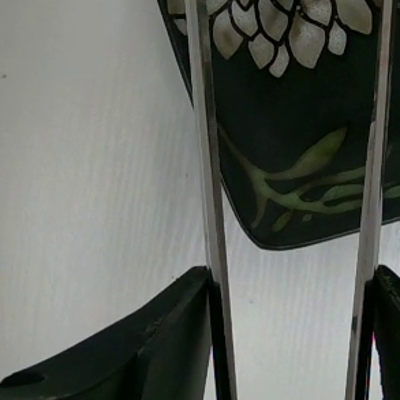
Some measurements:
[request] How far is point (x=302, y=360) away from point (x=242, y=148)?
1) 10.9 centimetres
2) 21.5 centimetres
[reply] 1
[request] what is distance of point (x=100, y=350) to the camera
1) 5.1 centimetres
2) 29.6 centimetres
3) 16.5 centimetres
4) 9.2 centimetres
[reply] 4
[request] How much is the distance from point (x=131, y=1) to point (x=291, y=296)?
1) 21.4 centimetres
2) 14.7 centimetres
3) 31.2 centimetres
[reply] 2
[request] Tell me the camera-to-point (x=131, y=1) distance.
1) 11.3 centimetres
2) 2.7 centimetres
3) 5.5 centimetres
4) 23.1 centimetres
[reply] 4
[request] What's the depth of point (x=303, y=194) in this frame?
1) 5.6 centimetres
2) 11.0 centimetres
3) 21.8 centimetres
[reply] 3
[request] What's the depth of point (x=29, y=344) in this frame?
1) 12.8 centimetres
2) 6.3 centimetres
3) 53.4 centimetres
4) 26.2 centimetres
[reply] 4
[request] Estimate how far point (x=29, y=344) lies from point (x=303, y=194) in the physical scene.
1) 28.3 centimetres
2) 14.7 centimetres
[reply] 2
